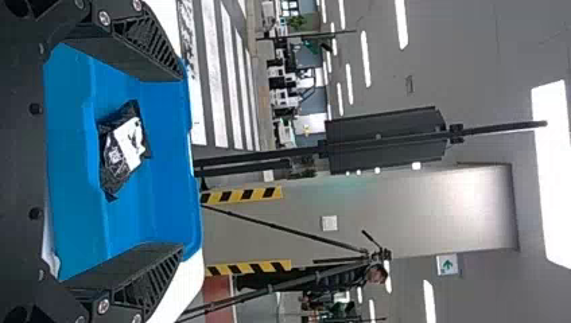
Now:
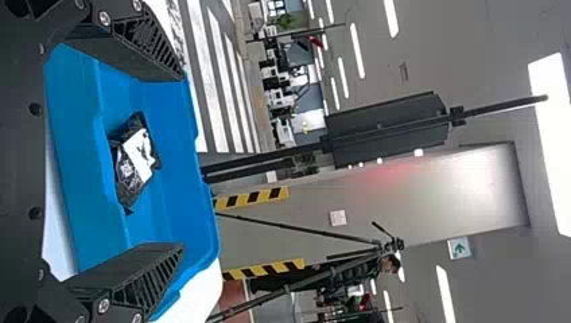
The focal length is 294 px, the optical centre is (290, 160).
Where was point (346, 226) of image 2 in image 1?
[337, 232]
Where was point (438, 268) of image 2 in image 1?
[425, 283]
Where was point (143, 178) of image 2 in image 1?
[131, 166]
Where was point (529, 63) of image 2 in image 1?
[533, 88]
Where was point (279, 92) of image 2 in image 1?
[284, 92]
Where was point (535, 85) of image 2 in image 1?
[536, 110]
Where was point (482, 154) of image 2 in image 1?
[479, 173]
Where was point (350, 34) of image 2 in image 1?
[360, 41]
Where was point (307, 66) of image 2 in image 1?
[315, 69]
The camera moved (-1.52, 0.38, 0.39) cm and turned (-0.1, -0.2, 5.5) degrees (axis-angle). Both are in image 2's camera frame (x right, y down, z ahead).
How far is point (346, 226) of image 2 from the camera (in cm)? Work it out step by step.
In image 1: (337, 232)
Lens distortion: small
Without the rotation = (337, 232) rotated by (0.1, 0.2, -5.5) degrees = (345, 227)
Disparity in x = 345 - 346 = -1 px, too small to triangulate
Estimated depth ~ 249.8 cm
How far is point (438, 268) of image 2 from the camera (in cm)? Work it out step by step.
In image 1: (425, 283)
Lens distortion: small
Without the rotation = (425, 283) rotated by (0.1, 0.2, -5.5) degrees = (437, 269)
Disparity in x = 437 - 438 = -1 px, too small to triangulate
Estimated depth ~ 432.9 cm
